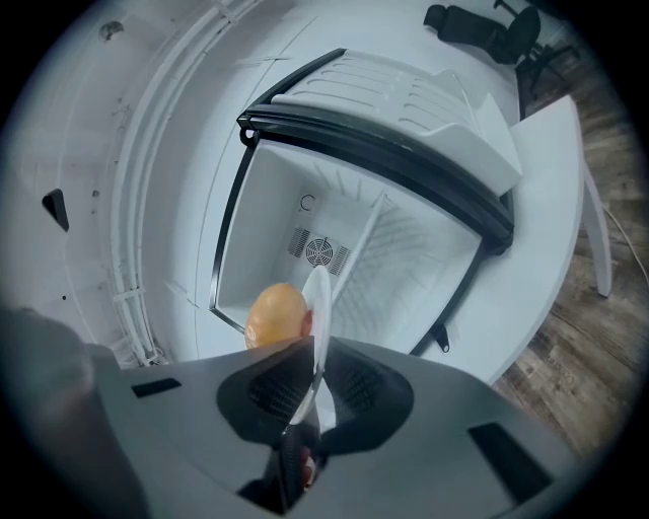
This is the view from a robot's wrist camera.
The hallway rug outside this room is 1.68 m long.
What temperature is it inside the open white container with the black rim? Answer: I can't tell the temperature inside it from a photo.
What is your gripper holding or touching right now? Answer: My gripper is holding a thin white object seen edge-on, with a rounded orange item right beside it.
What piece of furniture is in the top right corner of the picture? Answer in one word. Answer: Chair
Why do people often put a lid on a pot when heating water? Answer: A lid traps heat and steam, so the water boils faster.
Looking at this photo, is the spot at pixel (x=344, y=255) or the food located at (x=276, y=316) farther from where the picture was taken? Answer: I think the spot at pixel (x=344, y=255).
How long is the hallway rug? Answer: 1.68 m
